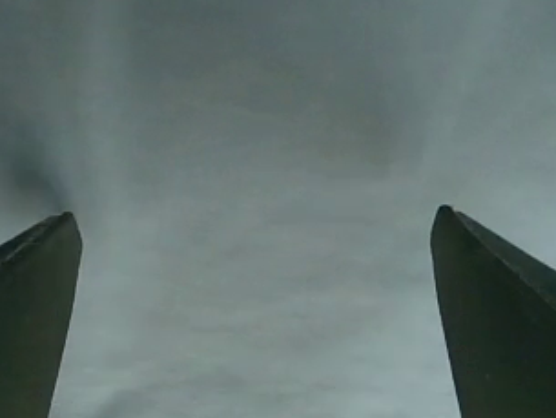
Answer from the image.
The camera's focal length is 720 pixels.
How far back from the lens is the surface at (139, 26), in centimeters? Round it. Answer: Around 13 cm
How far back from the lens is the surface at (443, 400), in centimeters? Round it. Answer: Around 24 cm
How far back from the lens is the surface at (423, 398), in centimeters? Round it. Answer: Around 24 cm
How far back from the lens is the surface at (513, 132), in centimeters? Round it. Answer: Around 16 cm
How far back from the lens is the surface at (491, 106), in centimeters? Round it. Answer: Around 16 cm
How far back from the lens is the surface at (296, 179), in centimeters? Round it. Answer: Around 16 cm
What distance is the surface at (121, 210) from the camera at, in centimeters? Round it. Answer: Around 16 cm
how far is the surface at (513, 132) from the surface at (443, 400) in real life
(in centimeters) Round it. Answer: Around 11 cm
